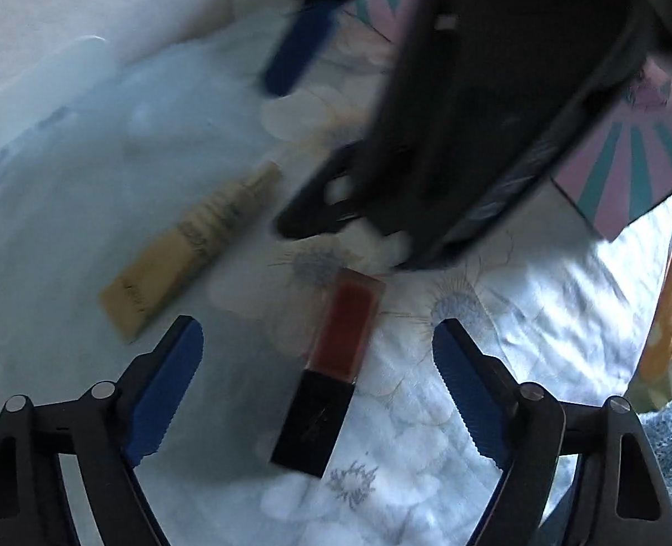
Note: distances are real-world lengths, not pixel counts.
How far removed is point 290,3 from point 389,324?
0.949 feet

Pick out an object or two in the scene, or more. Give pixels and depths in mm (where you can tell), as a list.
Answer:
- lipstick (329,374)
- soft floral cloth (513,335): 166 mm

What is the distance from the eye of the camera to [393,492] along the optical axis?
135 millimetres

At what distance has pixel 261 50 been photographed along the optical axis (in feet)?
0.701

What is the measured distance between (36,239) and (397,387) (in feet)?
0.728

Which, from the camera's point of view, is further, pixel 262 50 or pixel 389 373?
pixel 262 50

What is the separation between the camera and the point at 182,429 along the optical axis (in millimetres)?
137

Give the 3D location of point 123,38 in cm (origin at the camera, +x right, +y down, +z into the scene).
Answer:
(-15.7, -17.3, 17.3)

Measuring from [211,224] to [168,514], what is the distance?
145 mm

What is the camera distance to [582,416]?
66 mm

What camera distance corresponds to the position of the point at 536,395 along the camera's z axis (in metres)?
0.074

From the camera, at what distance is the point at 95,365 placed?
0.136 m

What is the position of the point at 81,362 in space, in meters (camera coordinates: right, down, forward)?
(-0.127, 0.048, 0.134)

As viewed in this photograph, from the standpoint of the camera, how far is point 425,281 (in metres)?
0.175

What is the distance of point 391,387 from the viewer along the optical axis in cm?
15.3

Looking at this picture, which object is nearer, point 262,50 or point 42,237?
point 42,237

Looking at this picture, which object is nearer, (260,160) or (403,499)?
(403,499)

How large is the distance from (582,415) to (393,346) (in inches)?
3.99
